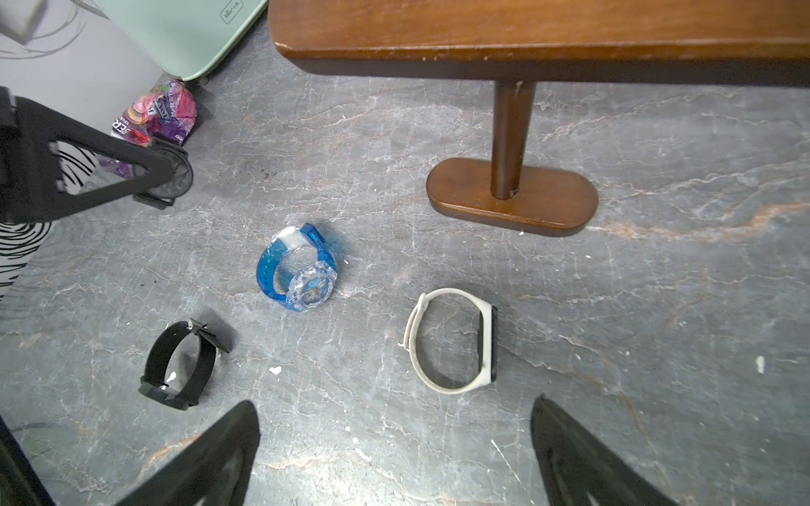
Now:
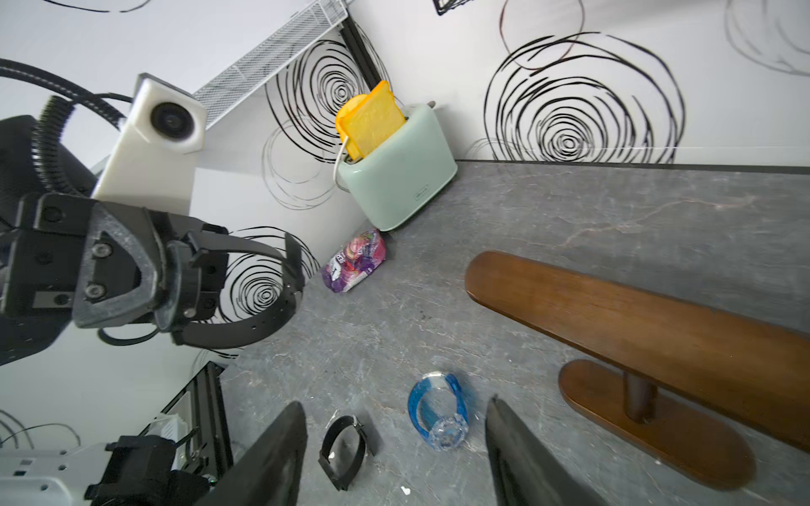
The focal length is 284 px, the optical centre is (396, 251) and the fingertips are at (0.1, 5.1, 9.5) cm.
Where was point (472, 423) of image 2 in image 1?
[342, 269]
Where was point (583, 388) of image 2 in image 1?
[451, 186]
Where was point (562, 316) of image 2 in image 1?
[412, 15]
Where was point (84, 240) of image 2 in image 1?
out of view
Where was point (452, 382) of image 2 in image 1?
[310, 232]
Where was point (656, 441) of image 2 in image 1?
[521, 210]
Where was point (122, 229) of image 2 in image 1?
out of view
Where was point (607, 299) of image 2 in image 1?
out of view
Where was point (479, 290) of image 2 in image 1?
[293, 32]
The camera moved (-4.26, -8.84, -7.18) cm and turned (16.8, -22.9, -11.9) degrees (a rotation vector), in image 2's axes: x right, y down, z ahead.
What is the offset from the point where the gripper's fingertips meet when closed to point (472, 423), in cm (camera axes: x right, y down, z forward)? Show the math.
In image 1: (342, 269)
Lens distortion: small, but non-square pixels can throw off triangulation
Estimated depth: about 31.7 cm
Right of the camera: about 8.6 cm
Down from the camera: about 17.9 cm
Offset = (right, down, depth) - fingertips = (8.6, 17.9, 31.7) - (0.1, 5.1, 9.5) = (8.5, 12.8, 22.2) cm
Between the fingers? no
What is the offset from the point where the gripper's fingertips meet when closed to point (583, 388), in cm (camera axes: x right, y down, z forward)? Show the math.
In image 1: (451, 186)
Lens distortion: small, but non-square pixels can throw off triangulation
Estimated depth: about 27.4 cm
Right of the camera: about 18.2 cm
Down from the camera: about 12.4 cm
Offset = (right, down, depth) - fingertips = (18.2, 12.4, 27.4) - (0.1, 5.1, 9.5) = (18.1, 7.3, 17.9) cm
Between the fingers? no
